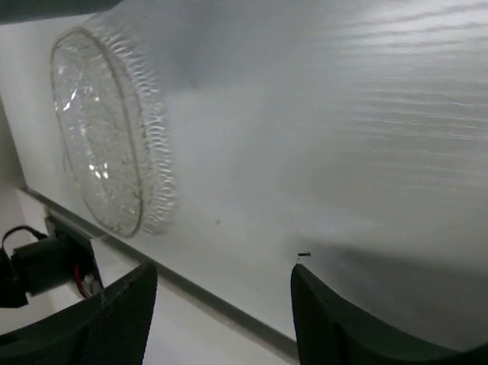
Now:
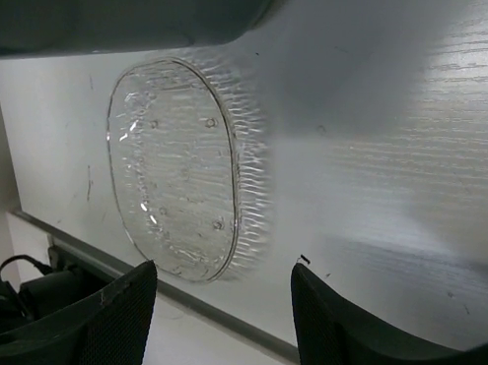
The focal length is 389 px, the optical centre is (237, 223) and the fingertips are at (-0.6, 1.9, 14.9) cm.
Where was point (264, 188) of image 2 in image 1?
[168, 144]
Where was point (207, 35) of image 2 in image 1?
[92, 4]
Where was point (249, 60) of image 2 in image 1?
[141, 23]
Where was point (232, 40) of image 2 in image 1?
[112, 8]
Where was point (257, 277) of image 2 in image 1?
[177, 230]
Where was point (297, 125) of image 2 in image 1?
[179, 82]
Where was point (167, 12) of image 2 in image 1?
out of view
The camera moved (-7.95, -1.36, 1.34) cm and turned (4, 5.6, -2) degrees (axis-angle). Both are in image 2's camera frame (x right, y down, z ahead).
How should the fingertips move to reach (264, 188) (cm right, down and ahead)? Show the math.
Same point in image 1: (168, 144)
Lens distortion: small
With the camera's turn undone = (168, 144) rotated by (-4, -5.6, 2) degrees = (131, 167)
Shift in x = 131 - 264 = -133 px
Pixels from centre = 131 - 237 = -106 px
Depth = (focal length × move right - pixels from centre × move ahead) / shift = (389 × (-7.95) - (-106) × 1.34) / (-133) = (-3092.55 - (-142.04)) / (-133) = -2950.51 / (-133) = 22.2 cm
Right of the camera = (x - centre x) × depth / focal length = (264 - 237) × 22.2 / 389 = 1.5 cm
Down from the camera = (y - centre y) × depth / focal length = (188 - 223) × 22.2 / 389 = -2.0 cm
From the fingertips = (right, down, depth) - fingertips = (1.5, -2.0, 22.2) - (-0.6, 1.9, 14.9) = (2.1, -3.9, 7.3) cm
Between the fingers? no
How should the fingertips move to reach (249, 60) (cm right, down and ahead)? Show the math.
Same point in image 1: (141, 23)
Lens distortion: small
With the camera's turn undone = (141, 23) rotated by (-4, -5.6, 2) degrees = (110, 47)
Shift in x = 110 - 249 = -139 px
Pixels from centre = 110 - 237 = -127 px
Depth = (focal length × move right - pixels from centre × move ahead) / shift = (389 × (-7.95) - (-127) × 1.34) / (-139) = (-3092.55 - (-170.18)) / (-139) = -2922.37 / (-139) = 21.0 cm
Right of the camera = (x - centre x) × depth / focal length = (249 - 237) × 21.0 / 389 = 0.6 cm
Down from the camera = (y - centre y) × depth / focal length = (60 - 223) × 21.0 / 389 = -8.8 cm
From the fingertips = (right, down, depth) - fingertips = (0.6, -8.8, 21.0) - (-0.6, 1.9, 14.9) = (1.2, -10.7, 6.1) cm
Between the fingers? no
